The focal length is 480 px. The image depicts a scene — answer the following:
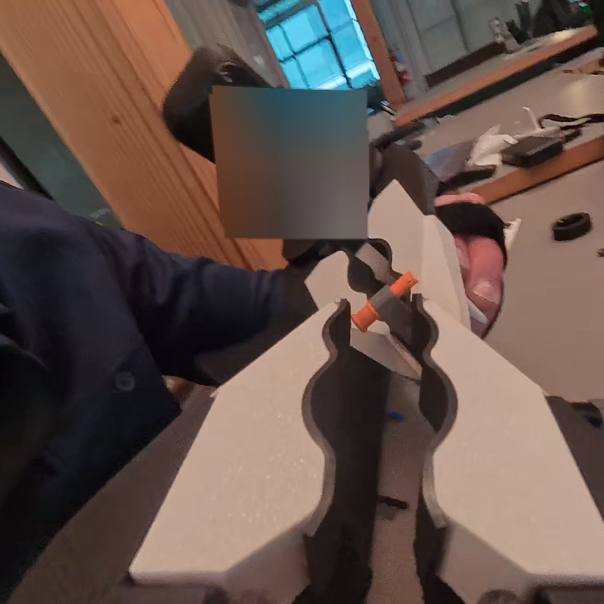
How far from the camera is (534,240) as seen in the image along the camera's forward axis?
540 mm

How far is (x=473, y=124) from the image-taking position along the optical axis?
1333 millimetres

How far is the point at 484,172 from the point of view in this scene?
0.749m

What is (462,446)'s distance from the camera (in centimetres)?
7.6

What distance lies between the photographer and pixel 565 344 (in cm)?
34.3

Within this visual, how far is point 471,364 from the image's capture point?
97 millimetres

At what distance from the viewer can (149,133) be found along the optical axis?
728 mm

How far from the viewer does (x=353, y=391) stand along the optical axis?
40.6 centimetres
